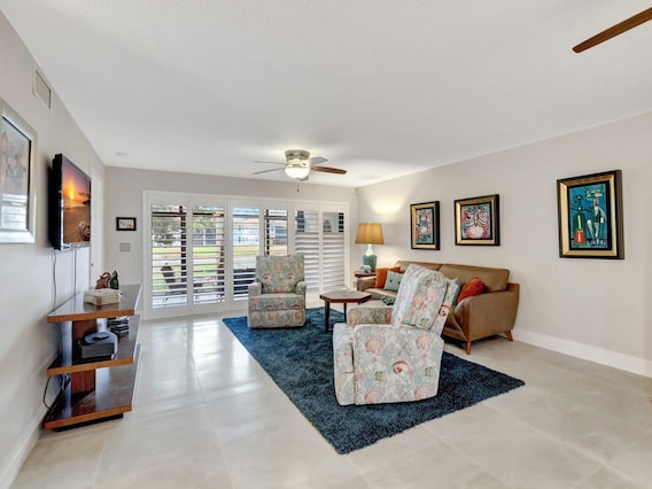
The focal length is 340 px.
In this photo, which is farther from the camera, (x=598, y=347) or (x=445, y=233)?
(x=445, y=233)

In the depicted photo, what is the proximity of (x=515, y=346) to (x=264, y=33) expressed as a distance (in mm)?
3986

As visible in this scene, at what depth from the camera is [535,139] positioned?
3769 mm

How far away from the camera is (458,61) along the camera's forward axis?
2118 mm

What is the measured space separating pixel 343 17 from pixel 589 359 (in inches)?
152

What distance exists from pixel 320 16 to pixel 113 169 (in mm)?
4792

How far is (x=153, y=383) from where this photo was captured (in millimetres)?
3050

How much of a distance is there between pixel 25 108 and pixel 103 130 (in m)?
1.58

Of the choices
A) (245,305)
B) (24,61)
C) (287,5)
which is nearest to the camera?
(287,5)

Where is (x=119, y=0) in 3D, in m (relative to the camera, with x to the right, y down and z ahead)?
(-0.96, -1.13, 1.63)

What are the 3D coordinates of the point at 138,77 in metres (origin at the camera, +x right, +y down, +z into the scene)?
(-1.28, -1.15, 2.40)

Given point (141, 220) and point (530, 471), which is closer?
point (530, 471)

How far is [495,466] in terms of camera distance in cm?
185

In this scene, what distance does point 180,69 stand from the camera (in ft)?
7.48

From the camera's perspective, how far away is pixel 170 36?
6.26 ft

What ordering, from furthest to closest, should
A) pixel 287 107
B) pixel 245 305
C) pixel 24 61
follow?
pixel 245 305, pixel 287 107, pixel 24 61

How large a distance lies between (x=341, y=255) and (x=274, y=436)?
4965 mm

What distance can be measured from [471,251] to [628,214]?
6.02ft

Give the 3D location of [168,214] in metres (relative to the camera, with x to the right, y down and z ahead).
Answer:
(-2.50, -0.48, 5.53)

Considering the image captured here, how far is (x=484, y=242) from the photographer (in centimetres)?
442

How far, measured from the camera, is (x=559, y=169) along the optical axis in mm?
3612

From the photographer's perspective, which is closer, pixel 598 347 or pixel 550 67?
pixel 550 67

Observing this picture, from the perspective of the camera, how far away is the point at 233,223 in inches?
235
